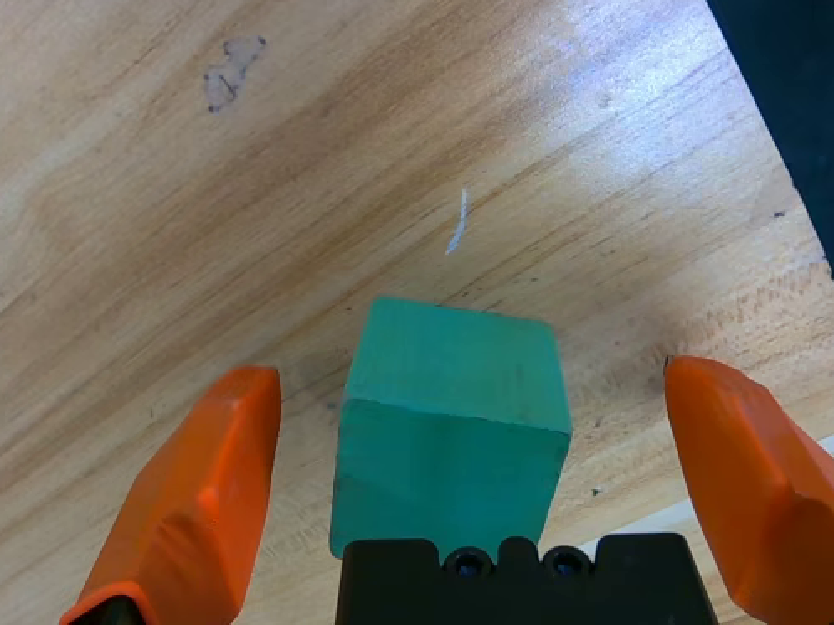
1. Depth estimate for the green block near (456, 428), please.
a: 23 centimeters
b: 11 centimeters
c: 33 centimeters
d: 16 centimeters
b: 11 centimeters
